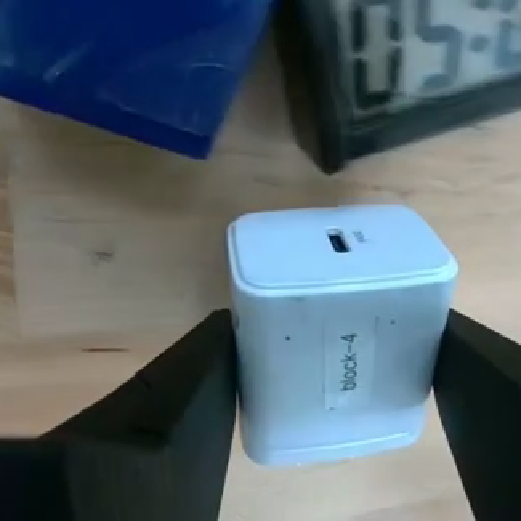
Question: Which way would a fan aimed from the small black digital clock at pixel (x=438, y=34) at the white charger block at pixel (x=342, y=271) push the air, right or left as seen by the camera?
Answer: Left.

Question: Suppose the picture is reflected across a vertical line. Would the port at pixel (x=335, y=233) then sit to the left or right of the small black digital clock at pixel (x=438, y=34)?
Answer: Right.

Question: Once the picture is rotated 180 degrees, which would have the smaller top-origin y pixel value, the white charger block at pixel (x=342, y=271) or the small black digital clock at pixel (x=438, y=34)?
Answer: The white charger block.

